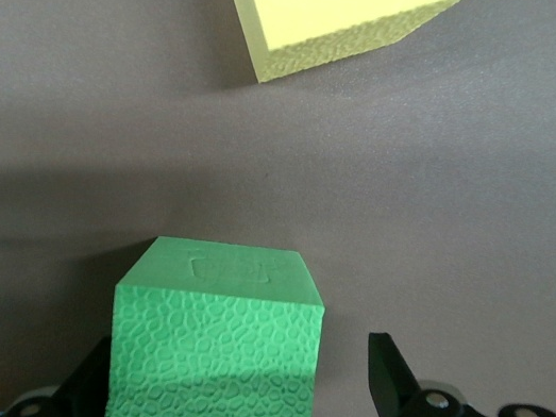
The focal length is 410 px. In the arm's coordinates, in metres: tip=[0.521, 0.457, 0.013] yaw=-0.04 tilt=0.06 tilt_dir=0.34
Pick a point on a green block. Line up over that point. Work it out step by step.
Green block: at (215, 354)
Going straight down, the gripper lands at: (247, 341)
Gap right in the image ≈ -0.008 m
Gap up in the image ≈ 0.019 m, ignoring height (the point only appears below the landing spot because of the viewpoint)
Image right, in the arm's axes = (cos(yaw), sin(yaw)) = (cos(-0.04), sin(-0.04)) = (0.999, -0.040)
Image up, in the arm's axes = (-sin(yaw), cos(yaw)) = (0.040, 0.999)
Move = gap right × image right + gap up × image up = -0.008 × (0.999, -0.040) + 0.019 × (0.040, 0.999) = (-0.007, 0.019) m
Target = tip + move = (0.521, 0.457) + (-0.007, 0.019) = (0.514, 0.476) m
Distance to move = √((-0.007)² + 0.019²) = 0.02025 m
Lined up to begin with (within 0.02 m)? 0.02025 ≥ 0.02, so no
